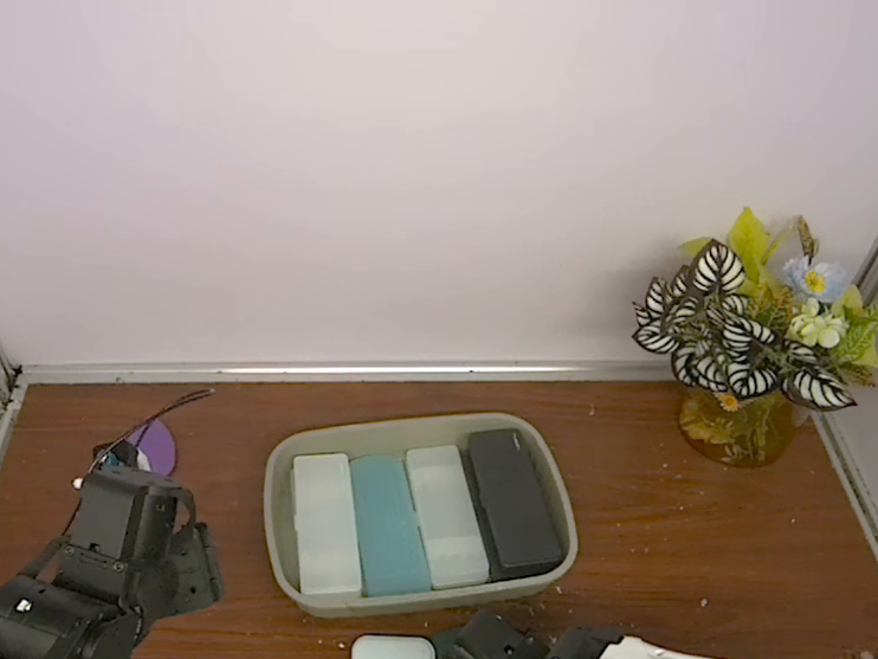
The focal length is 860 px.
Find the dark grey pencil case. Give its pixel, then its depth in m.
(520, 529), 1.010 m
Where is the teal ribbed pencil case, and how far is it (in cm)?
(391, 542), 103.5 cm
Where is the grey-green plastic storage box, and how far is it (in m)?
(444, 508), 1.056 m
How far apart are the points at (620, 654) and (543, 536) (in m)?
0.382
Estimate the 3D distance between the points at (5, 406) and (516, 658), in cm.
87.4
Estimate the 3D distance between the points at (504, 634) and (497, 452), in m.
0.407
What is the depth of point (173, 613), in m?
0.695
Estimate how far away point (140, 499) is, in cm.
57.3
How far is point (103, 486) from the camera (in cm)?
56.7
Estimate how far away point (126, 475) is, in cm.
60.7
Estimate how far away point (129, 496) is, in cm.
55.9
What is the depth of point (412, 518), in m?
1.069
